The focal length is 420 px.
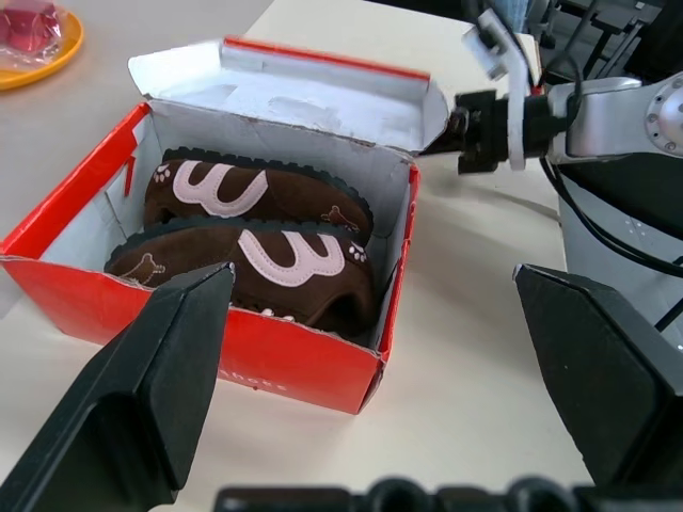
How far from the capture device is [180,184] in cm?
27.5

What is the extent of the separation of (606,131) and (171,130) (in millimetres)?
311

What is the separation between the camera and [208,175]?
277 mm

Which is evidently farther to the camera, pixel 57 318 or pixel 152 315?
pixel 57 318

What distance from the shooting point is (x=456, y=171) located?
1.336 ft

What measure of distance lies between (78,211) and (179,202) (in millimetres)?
58

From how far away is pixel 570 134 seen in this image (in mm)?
306

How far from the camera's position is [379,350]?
0.203m

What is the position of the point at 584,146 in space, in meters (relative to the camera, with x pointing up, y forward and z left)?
(0.081, 0.305, -0.177)

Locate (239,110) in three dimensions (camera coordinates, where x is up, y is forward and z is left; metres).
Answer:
(0.105, 0.298, 0.073)

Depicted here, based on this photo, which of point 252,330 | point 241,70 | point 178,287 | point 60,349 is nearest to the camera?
point 178,287

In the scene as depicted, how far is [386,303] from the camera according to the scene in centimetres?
22.5

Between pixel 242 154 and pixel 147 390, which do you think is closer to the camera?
pixel 147 390

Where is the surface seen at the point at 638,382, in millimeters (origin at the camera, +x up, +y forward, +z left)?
(-19, 62, -44)

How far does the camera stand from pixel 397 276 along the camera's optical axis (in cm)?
22.5

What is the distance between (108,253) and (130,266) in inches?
2.43

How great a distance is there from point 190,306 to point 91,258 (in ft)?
0.743

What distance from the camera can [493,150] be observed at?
32.4cm

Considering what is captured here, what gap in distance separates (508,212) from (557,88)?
0.364 feet

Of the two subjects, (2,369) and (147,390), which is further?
(2,369)

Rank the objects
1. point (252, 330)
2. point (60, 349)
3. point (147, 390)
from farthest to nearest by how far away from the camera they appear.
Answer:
point (60, 349) → point (252, 330) → point (147, 390)

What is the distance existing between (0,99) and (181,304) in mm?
469

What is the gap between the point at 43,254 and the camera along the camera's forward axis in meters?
0.227
